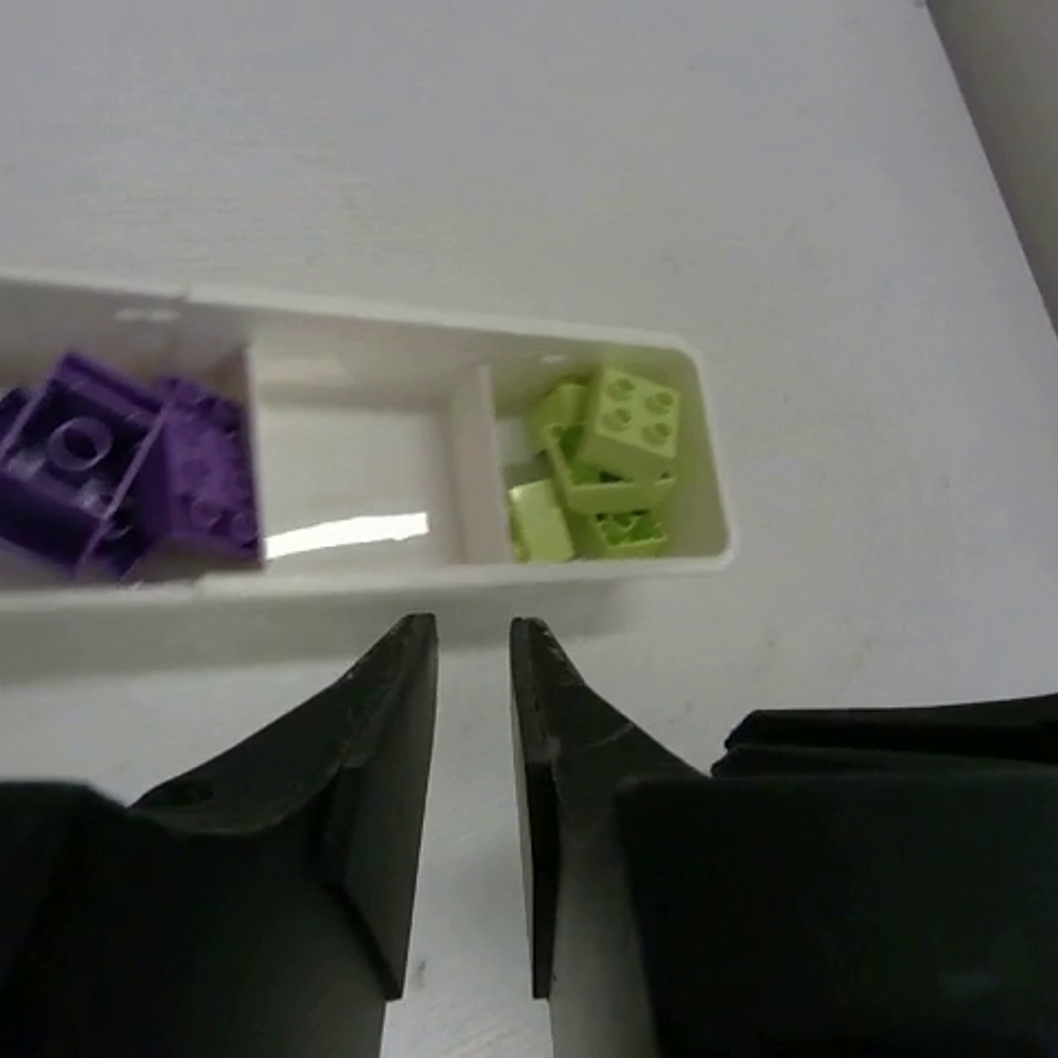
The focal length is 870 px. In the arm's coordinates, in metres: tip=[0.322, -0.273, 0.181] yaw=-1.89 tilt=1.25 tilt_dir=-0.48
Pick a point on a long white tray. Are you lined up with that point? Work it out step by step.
Long white tray: at (296, 578)
Where the gripper would land if it went straight down: (282, 733)
Error right in the image ≈ -0.012 m
Error up in the image ≈ 0.038 m
Image right, in the arm's axes = (cos(yaw), sin(yaw)) = (cos(-1.89), sin(-1.89)) = (-0.314, -0.949)
Image up, in the arm's axes = (-sin(yaw), cos(yaw)) = (0.949, -0.314)
Move = error right × image right + error up × image up = -0.012 × (-0.314, -0.949) + 0.038 × (0.949, -0.314) = (0.040, -0.001) m
Goal = tip + move = (0.322, -0.273) + (0.040, -0.001) = (0.362, -0.274) m
Distance to move = √(0.040² + (-0.001)²) = 0.040 m
Lined up (within 0.02 m)? 0.040 ≥ 0.02, so no
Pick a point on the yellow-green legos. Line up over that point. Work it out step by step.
Yellow-green legos: at (602, 452)
Where the gripper would land if it went straight down: (282, 733)
Error right in the image ≈ 0.099 m
Error up in the image ≈ 0.101 m
Image right, in the arm's axes = (cos(yaw), sin(yaw)) = (cos(-1.89), sin(-1.89)) = (-0.314, -0.949)
Image up, in the arm's axes = (-sin(yaw), cos(yaw)) = (0.949, -0.314)
Move = error right × image right + error up × image up = 0.099 × (-0.314, -0.949) + 0.101 × (0.949, -0.314) = (0.065, -0.126) m
Goal = tip + move = (0.322, -0.273) + (0.065, -0.126) = (0.387, -0.399) m
Distance to move = √(0.065² + (-0.126)²) = 0.142 m
Lined up before the move (within 0.02 m)? 0.142 ≥ 0.02, so no
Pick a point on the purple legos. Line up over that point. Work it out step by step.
Purple legos: at (98, 452)
Where the gripper would land if it went straight down: (282, 733)
Error right in the image ≈ -0.068 m
Error up in the image ≈ 0.066 m
Image right, in the arm's axes = (cos(yaw), sin(yaw)) = (cos(-1.89), sin(-1.89)) = (-0.314, -0.949)
Image up, in the arm's axes = (-sin(yaw), cos(yaw)) = (0.949, -0.314)
Move = error right × image right + error up × image up = -0.068 × (-0.314, -0.949) + 0.066 × (0.949, -0.314) = (0.084, 0.044) m
Goal = tip + move = (0.322, -0.273) + (0.084, 0.044) = (0.406, -0.229) m
Distance to move = √(0.084² + 0.044²) = 0.095 m
Lined up before the move (within 0.02 m)? 0.095 ≥ 0.02, so no
